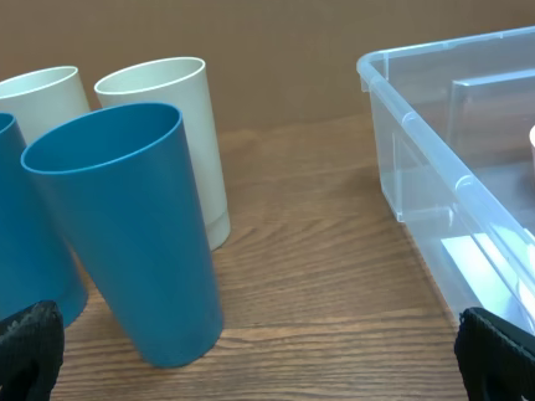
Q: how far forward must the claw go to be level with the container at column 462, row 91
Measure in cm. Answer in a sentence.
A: The axial distance from the jaws to the container at column 462, row 91 is 31.3 cm.
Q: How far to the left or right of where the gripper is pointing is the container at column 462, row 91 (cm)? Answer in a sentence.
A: Seen from the wrist camera, the container at column 462, row 91 is offset from the fingertips by 19.1 cm to the right.
